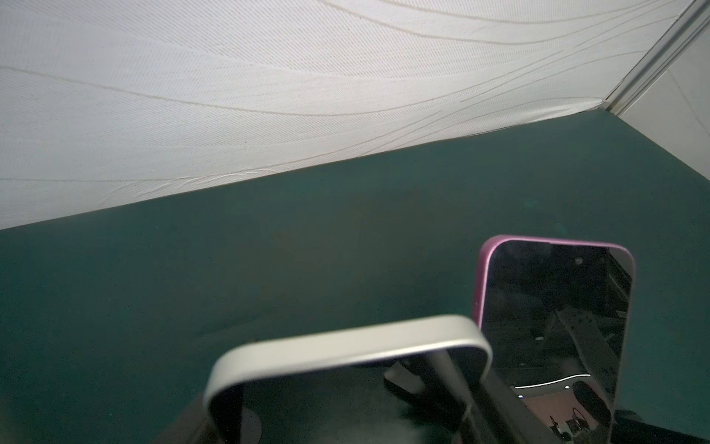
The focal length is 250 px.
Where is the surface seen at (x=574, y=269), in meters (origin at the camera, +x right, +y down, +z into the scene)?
(0.101, 0.024, 0.111)

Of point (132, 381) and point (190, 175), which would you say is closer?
point (132, 381)

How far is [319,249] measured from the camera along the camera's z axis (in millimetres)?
276

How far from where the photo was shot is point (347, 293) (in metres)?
0.250

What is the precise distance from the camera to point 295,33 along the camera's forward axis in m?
0.227

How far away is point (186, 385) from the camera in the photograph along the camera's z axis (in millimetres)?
201

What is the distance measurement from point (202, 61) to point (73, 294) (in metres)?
0.237

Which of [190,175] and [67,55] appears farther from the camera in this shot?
[190,175]

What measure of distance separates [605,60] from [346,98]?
0.450 m

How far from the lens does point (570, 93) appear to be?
0.441m

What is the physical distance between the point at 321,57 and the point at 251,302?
0.777ft

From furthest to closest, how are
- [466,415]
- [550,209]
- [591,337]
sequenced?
[550,209], [591,337], [466,415]

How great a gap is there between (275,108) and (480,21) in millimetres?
248

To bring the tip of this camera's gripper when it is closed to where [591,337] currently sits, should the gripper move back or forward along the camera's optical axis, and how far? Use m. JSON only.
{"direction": "forward", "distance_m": 0.019}

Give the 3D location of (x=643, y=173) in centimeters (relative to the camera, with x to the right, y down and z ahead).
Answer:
(44.7, -5.5, 37.6)

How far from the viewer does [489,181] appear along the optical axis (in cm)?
34.9

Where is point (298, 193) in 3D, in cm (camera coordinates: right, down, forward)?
(-6.7, -2.4, 32.0)

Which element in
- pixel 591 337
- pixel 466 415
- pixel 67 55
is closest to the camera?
pixel 466 415

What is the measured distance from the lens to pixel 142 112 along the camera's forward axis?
23.6 cm

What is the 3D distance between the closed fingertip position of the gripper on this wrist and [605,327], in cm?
12.0

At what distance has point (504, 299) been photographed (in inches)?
4.36

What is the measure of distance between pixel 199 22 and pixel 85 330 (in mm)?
266

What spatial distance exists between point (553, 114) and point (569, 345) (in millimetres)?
496

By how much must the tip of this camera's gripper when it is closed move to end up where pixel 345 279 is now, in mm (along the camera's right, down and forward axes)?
(-4, 14, 164)

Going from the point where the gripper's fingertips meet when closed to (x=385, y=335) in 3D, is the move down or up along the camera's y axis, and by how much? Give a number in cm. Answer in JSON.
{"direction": "up", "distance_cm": 2.4}

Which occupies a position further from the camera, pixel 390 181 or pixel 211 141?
pixel 390 181

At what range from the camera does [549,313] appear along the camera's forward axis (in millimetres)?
112
